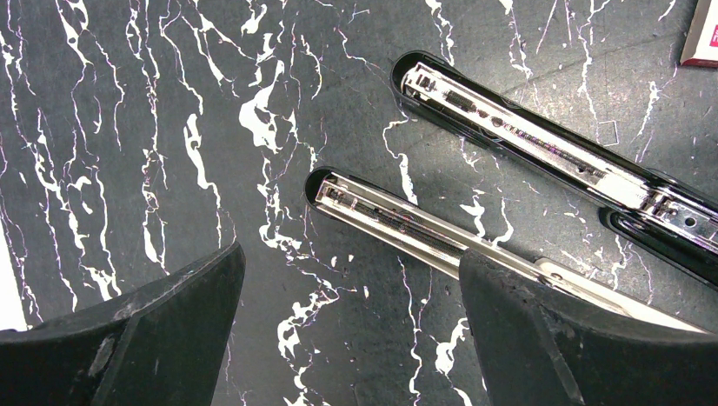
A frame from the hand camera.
Of the surface at x=437, y=291 and the surface at x=62, y=196, which lies nearer to the camera?
[1] the surface at x=62, y=196
[2] the surface at x=437, y=291
=> 2
Of the surface at x=348, y=300 and the surface at x=44, y=44, which lies nearer to the camera?
[1] the surface at x=348, y=300
[2] the surface at x=44, y=44
=> 1
Roughly how far is the surface at x=670, y=96 from the surface at x=437, y=291 in the actual scene?
[1] 161 mm
[2] 90 mm
[3] 28 mm
[4] 50 mm
=> 1
distance the surface at x=644, y=29 and the surface at x=634, y=58
(in mm) Roughly is fine.
=> 14 mm
Estimate, in the real 3D scene, the distance from the surface at x=62, y=196 to the surface at x=348, y=300.
[1] 387 mm
[2] 247 mm
[3] 608 mm
=> 2
is the surface at x=644, y=29 further away than 100 mm from cam
[1] Yes
[2] No
=> 1
